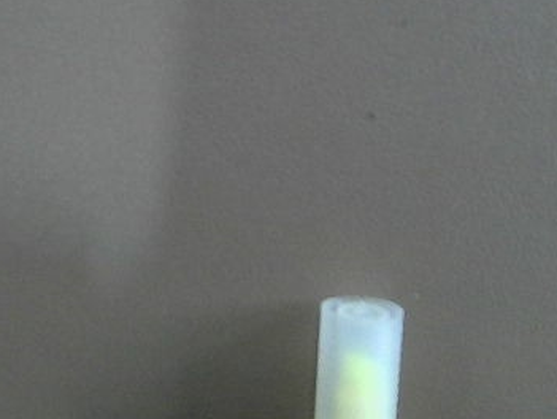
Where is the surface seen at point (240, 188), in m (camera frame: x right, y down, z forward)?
(-0.008, -0.004, 0.144)

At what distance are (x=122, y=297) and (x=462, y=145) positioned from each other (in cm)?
7.3

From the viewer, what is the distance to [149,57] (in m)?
0.14

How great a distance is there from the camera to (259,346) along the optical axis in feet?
0.49

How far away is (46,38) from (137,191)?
1.35 inches

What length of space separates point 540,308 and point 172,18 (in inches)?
3.66

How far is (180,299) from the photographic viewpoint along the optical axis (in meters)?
0.15

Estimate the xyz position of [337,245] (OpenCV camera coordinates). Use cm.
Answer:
(1.2, 0.7, 14.7)

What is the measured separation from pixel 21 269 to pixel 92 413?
0.03 meters

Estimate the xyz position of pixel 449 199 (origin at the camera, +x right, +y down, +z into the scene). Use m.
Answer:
(0.034, -0.002, 0.147)

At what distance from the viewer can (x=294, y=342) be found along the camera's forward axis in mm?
150

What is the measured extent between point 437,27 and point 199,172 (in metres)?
0.05

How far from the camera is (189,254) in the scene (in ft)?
0.48

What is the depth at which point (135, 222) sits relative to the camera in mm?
144

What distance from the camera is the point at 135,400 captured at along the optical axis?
15.0 centimetres

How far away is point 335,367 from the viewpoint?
0.14 metres

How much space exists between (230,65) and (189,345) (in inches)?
2.21

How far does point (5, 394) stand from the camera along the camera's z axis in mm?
149
